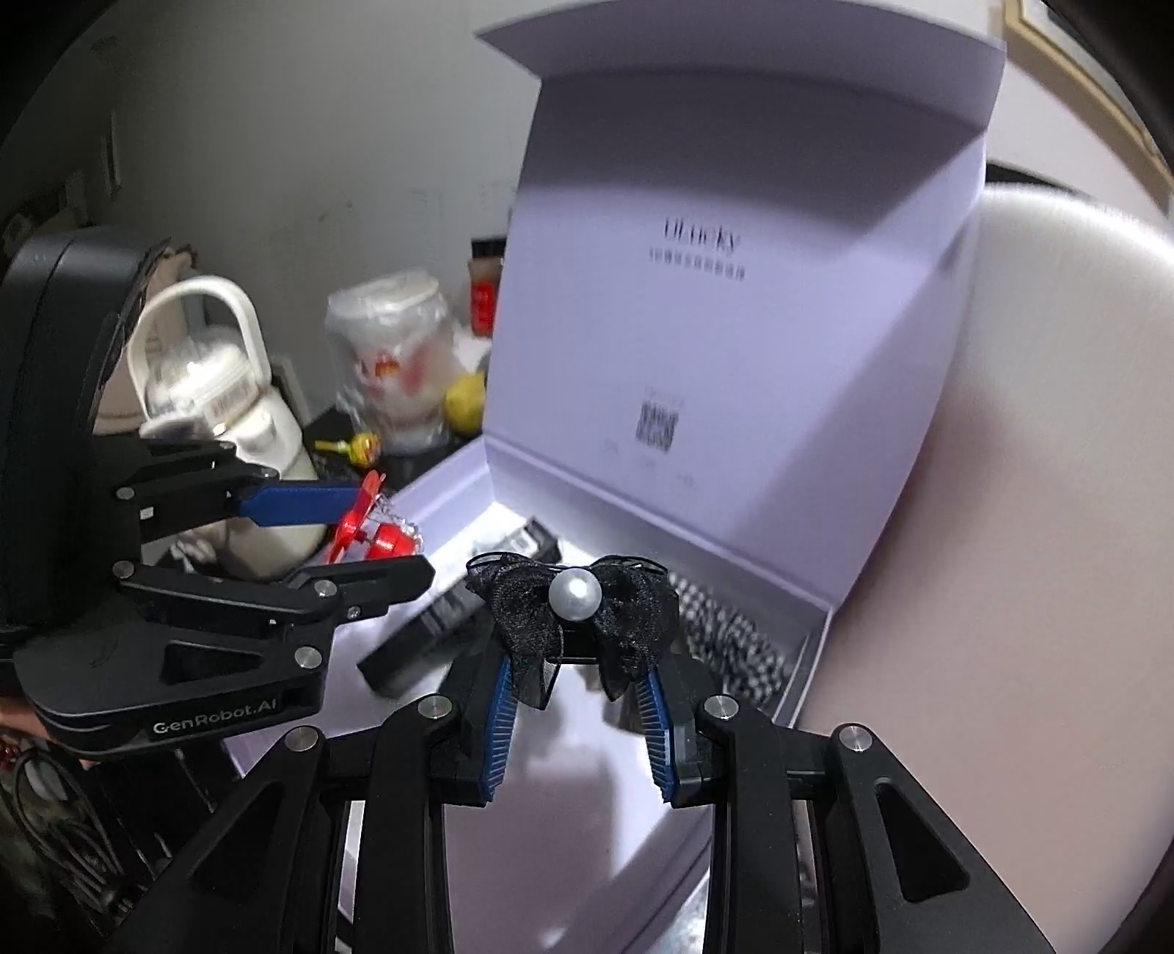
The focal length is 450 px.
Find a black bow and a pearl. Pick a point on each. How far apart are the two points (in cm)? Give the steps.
Black bow: at (633, 624), depth ≈ 9.4 cm
Pearl: at (577, 594), depth ≈ 9.2 cm
Gap across the image ≈ 1.4 cm
Depth gap = 9.4 - 9.2 = 0.2 cm
Distance = √(gap across the image² + depth gap²) = √(1.4² + 0.2²) = 1.4 cm
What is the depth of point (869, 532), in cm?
16.1
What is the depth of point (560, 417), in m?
0.24
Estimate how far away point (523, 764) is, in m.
0.18
